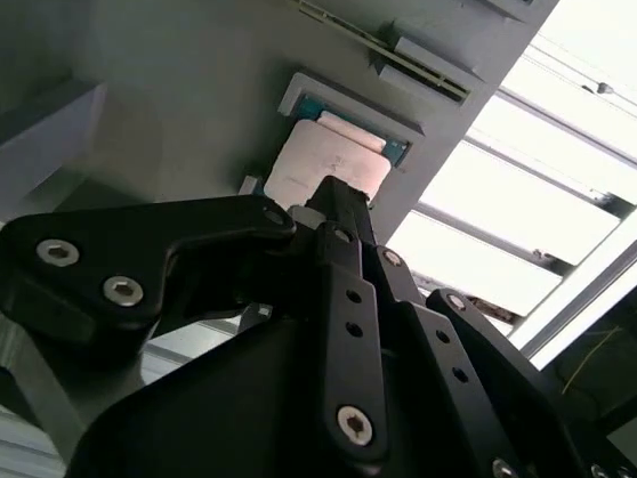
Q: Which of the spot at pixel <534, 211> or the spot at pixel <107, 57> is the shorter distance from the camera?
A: The spot at pixel <107, 57>
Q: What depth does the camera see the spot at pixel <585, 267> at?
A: Around 234 millimeters
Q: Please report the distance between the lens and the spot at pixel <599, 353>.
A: Around 1394 millimeters
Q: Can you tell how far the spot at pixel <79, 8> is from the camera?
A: Around 165 millimeters
